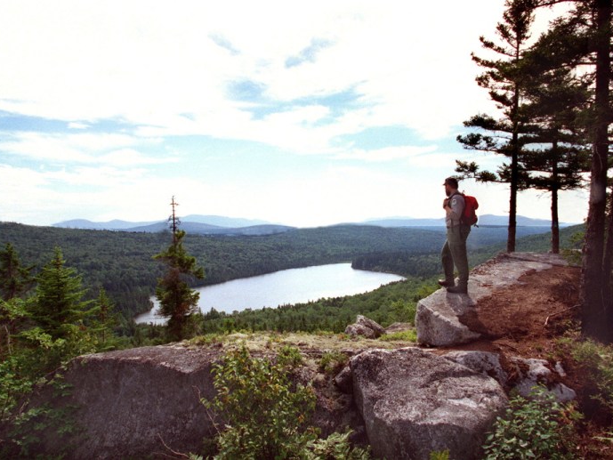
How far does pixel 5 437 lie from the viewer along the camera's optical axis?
24.8 ft

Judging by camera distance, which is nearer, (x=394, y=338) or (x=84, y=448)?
(x=84, y=448)

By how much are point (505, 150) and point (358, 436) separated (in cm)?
1625

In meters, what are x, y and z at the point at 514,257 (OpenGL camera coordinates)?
(8.16, -1.09, -13.91)

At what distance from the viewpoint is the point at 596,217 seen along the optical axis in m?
7.98

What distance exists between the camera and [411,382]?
6.33m

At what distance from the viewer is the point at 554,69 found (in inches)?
341

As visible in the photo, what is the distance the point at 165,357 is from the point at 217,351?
1271 millimetres

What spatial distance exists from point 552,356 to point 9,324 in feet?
97.5

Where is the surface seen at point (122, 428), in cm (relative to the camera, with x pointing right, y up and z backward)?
(-411, -442, -767)

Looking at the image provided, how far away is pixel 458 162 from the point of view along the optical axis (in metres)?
19.0

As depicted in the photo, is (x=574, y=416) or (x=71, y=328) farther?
(x=71, y=328)

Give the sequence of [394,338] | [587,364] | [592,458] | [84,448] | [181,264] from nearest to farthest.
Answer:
1. [592,458]
2. [587,364]
3. [84,448]
4. [394,338]
5. [181,264]

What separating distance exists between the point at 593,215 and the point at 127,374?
11345mm

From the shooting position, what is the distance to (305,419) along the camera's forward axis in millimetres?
5488

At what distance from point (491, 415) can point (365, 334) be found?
7.97 m

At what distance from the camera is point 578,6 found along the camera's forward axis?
27.9ft

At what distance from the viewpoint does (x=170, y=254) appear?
26.3 metres

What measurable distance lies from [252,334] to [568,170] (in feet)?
56.9

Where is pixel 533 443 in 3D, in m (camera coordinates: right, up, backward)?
(2.92, -2.75, -4.56)

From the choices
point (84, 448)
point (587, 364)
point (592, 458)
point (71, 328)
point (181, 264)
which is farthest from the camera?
point (181, 264)

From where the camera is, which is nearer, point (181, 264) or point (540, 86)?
point (540, 86)

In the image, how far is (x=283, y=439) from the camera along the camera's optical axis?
4.92 meters
